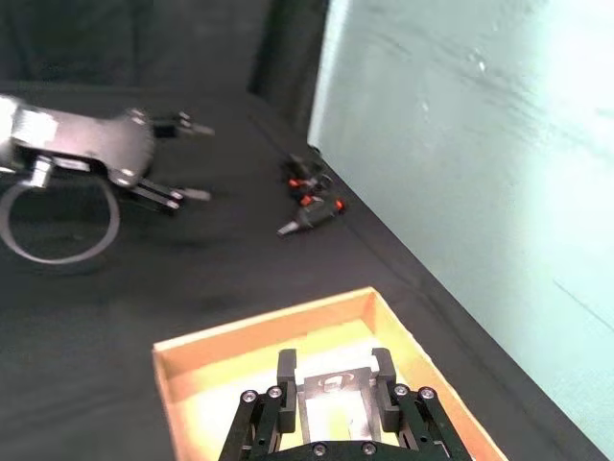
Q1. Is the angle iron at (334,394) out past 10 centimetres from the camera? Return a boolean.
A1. true

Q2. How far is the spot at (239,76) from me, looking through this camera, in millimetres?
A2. 861 millimetres from the camera.

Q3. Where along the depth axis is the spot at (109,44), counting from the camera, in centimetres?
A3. It's 70 centimetres away.

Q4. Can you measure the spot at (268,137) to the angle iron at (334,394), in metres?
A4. My estimate is 0.54 metres.

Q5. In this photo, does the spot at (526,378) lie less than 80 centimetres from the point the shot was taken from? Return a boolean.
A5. true

